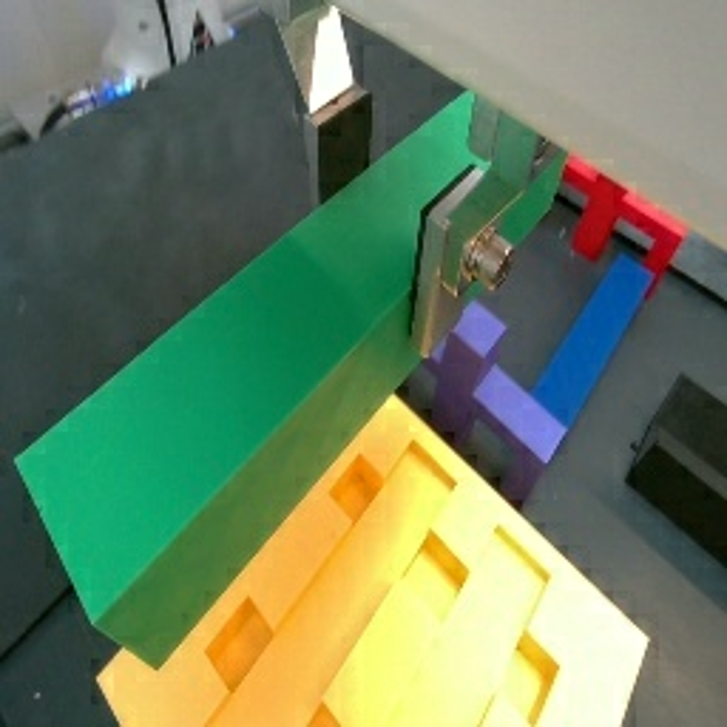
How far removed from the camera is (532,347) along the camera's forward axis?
44.2 centimetres

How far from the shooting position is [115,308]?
32.9cm

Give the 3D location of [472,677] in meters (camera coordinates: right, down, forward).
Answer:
(0.070, 0.139, 0.262)

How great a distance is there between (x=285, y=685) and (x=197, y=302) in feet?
0.744

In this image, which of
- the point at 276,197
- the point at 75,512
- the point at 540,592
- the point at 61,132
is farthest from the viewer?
the point at 276,197

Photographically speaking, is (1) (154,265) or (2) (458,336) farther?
(1) (154,265)

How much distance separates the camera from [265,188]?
1.304ft

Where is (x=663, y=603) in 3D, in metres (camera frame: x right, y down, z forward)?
(0.231, 0.133, 0.330)

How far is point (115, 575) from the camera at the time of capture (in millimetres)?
85

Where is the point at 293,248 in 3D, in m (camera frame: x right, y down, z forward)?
(-0.017, -0.025, 0.128)

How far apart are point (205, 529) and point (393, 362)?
65 millimetres

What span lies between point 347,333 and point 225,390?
0.032m

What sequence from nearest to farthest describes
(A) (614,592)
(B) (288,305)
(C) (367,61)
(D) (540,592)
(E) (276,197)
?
(B) (288,305) < (D) (540,592) < (A) (614,592) < (E) (276,197) < (C) (367,61)

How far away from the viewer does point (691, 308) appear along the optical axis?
1.567 ft

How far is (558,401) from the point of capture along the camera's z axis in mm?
367

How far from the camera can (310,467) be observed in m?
0.124

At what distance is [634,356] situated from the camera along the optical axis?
1.451 ft

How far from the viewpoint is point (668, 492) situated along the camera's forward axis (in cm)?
34.9

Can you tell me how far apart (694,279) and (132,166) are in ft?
1.857

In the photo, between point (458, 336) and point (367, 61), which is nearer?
point (458, 336)

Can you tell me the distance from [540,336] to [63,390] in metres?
0.419

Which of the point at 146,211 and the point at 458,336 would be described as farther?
the point at 146,211
